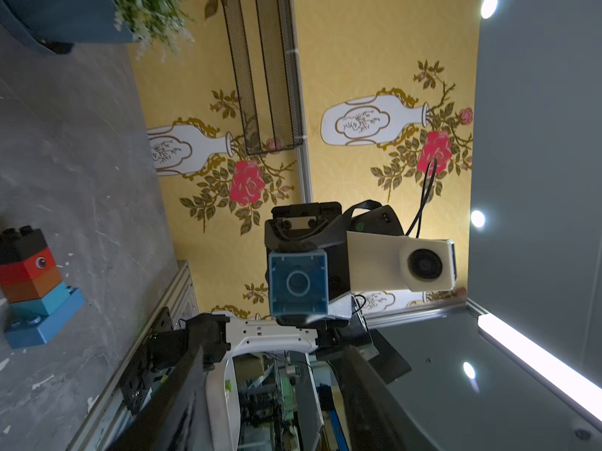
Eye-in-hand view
If the blue plant pot at (47, 24) must leave the photo by the nearest side, which way does it travel, left or right?
a) right
b) left
b
Would the blue plant pot at (47, 24) be cut away before the middle if you cropped the photo bit by bit from its right side?
a) yes
b) no
b
